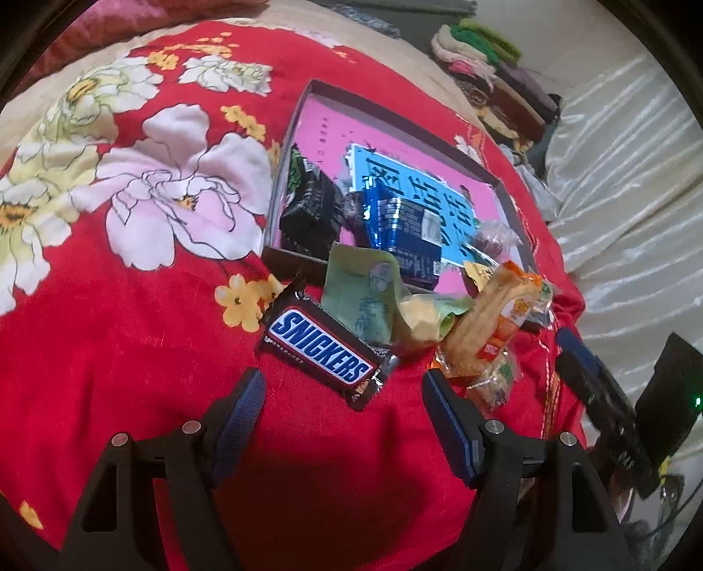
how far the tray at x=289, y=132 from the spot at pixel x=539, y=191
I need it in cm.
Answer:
154.1
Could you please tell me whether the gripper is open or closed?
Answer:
It is open.
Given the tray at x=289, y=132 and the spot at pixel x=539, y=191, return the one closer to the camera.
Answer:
tray at x=289, y=132
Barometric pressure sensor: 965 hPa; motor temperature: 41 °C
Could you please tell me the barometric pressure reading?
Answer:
The barometric pressure reading is 965 hPa.
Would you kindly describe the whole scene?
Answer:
A gripper is positioned over a red cloth with large white, pink and yellow flowers. Several wrapped snacks, including a Snickers bar, lie in and beside a shallow box with a pink interior. Folded fabrics and a shiny pale cloth can be seen in the background.
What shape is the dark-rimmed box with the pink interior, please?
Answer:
Roughly rectangular.
